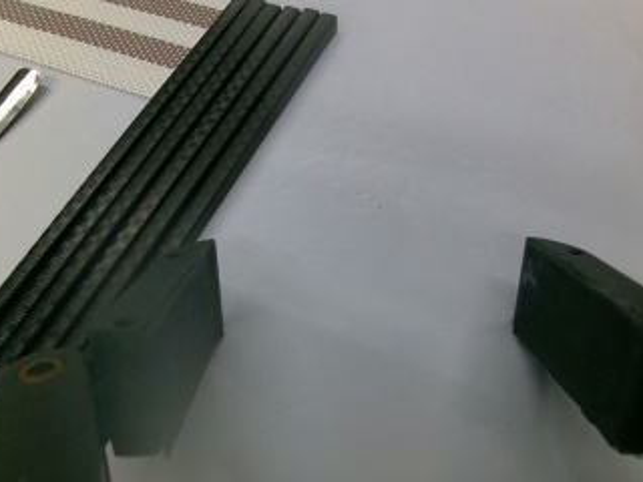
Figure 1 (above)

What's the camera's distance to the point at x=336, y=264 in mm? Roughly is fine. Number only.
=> 112
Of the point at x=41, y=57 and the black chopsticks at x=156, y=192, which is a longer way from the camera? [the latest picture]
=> point at x=41, y=57
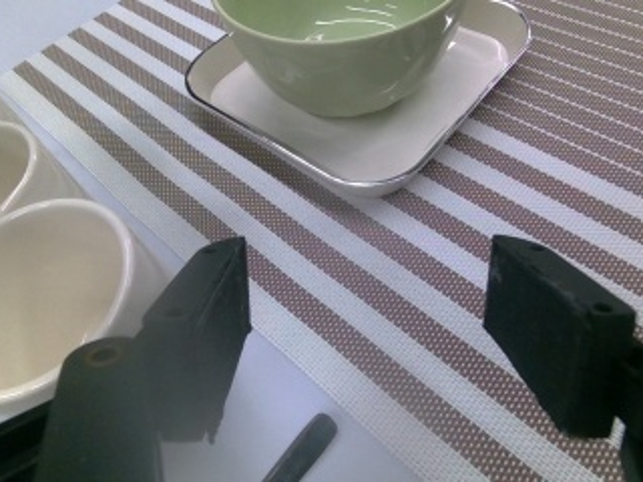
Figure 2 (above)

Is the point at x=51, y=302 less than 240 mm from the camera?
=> yep
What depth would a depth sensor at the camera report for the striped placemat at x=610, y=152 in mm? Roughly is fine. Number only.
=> 200
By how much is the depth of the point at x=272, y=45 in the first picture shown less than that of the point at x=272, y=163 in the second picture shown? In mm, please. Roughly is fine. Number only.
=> 82
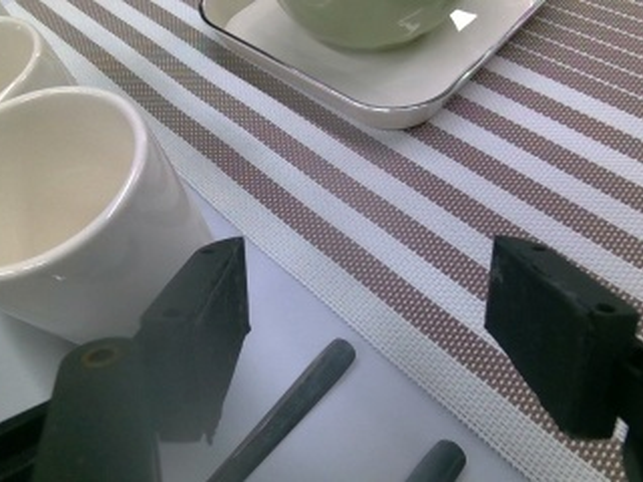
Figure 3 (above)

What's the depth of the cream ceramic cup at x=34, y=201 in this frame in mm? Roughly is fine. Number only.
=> 140
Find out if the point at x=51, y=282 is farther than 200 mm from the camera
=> nope
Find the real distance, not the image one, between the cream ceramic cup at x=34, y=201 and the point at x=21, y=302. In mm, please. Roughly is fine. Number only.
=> 46
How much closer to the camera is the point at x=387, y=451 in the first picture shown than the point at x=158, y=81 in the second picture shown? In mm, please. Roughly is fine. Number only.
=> 183
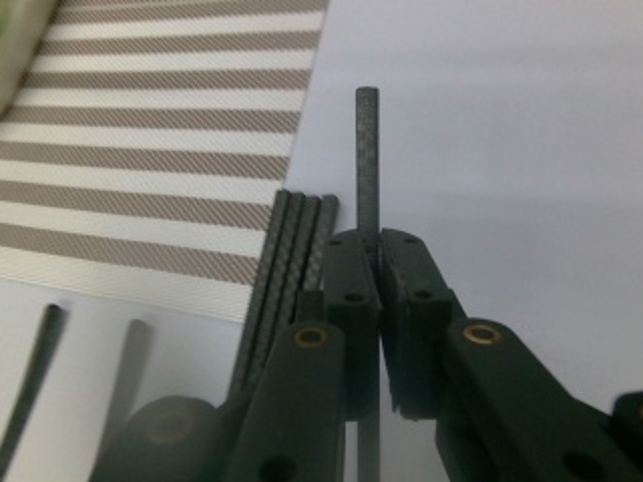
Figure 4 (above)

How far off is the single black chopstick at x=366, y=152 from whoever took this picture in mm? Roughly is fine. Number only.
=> 110
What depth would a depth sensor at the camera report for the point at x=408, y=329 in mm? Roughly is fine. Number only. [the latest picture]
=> 77
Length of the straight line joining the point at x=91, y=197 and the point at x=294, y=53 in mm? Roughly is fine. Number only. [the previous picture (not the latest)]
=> 129
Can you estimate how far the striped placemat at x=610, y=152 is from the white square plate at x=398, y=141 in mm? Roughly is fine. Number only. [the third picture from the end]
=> 98
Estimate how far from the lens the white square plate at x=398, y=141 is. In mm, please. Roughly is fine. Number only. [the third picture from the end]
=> 217
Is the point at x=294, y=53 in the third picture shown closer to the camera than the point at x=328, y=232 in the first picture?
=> nope
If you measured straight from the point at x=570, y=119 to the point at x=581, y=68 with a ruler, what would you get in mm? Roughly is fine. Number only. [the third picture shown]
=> 35
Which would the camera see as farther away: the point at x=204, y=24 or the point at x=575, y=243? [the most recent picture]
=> point at x=204, y=24
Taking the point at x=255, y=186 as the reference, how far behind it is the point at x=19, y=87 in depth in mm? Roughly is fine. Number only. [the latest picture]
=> 63
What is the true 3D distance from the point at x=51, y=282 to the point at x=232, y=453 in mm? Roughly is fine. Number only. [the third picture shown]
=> 75
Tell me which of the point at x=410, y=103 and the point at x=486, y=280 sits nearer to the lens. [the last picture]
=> point at x=486, y=280
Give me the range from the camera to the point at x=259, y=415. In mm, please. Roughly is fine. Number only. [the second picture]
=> 163
